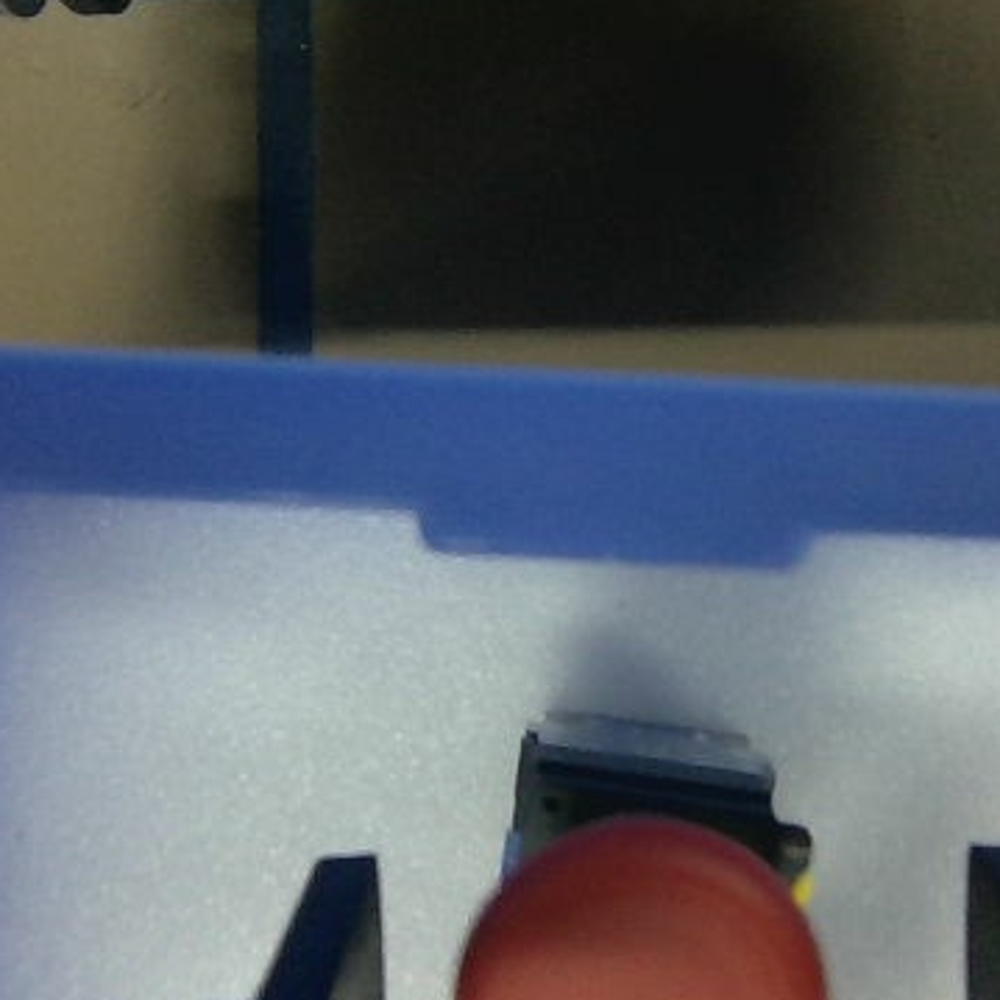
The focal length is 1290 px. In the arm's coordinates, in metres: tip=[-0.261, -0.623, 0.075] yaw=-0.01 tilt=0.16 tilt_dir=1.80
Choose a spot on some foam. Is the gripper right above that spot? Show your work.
Foam: pixel (224, 692)
Where the gripper would land: (672, 915)
Gap right in the image ≈ -0.072 m
Gap up in the image ≈ 0.021 m
Image right, in the arm's axes = (cos(yaw), sin(yaw)) = (cos(-0.01), sin(-0.01)) = (1.000, -0.010)
Image up, in the arm's axes = (-sin(yaw), cos(yaw)) = (0.010, 1.000)
Move = gap right · image right + gap up · image up = -0.072 · (1.000, -0.010) + 0.021 · (0.010, 1.000) = (-0.072, 0.022) m
New position = tip + move = (-0.261, -0.623) + (-0.072, 0.022) = (-0.333, -0.601) m
Length of the move = √((-0.072)² + 0.022²) = 0.075 m
Lined up (within 0.02 m)? 0.075 ≥ 0.02, so no
